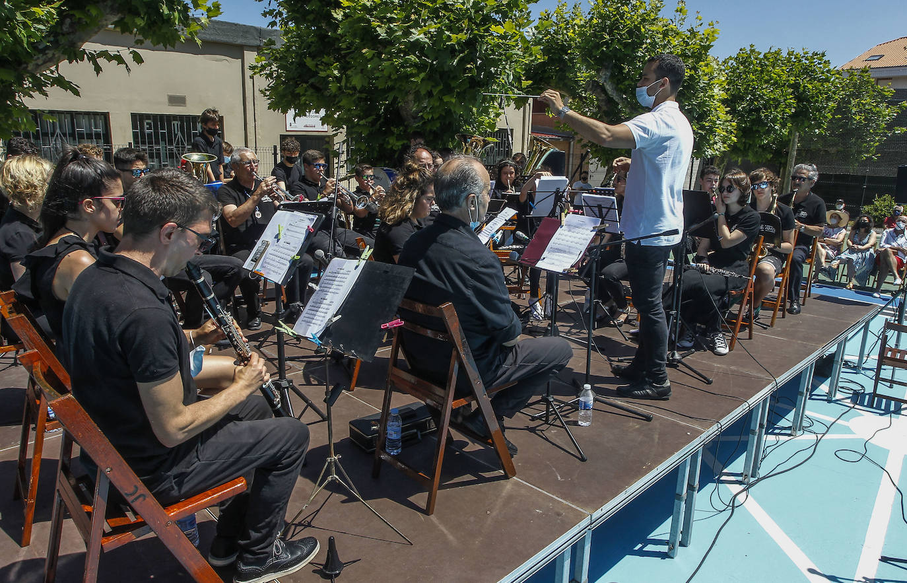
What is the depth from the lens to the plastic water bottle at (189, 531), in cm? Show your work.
Edges: (183, 517), (197, 547)
Physical size across the view ~ 13.8 cm
Apparent size = sqrt((197 - 183)**2 + (547 - 517)**2) = 33 px
Focal length ~ 590 px
Distance from the camera = focal length * physical size / apparent size = 590 * 13.8 / 33 = 246.7 cm
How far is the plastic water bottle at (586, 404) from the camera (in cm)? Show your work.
Edges: (587, 383), (584, 426)
Physical size across the view ~ 26.9 cm
Apparent size = sqrt((587 - 584)**2 + (426 - 383)**2) = 43 px
Distance from the camera = focal length * physical size / apparent size = 590 * 26.9 / 43 = 369.1 cm
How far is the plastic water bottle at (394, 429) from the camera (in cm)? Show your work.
Edges: (394, 408), (393, 455)
Physical size across the view ~ 25.4 cm
Apparent size = sqrt((394 - 393)**2 + (455 - 408)**2) = 47 px
Distance from the camera = focal length * physical size / apparent size = 590 * 25.4 / 47 = 318.9 cm
